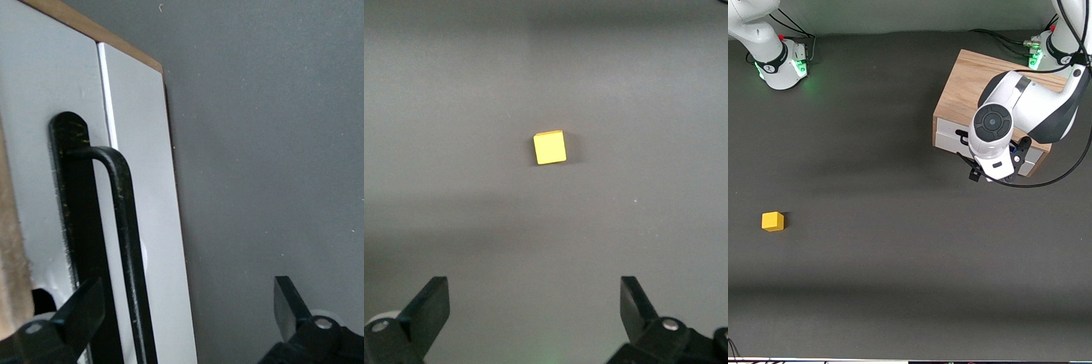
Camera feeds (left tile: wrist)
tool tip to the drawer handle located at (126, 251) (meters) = 0.044
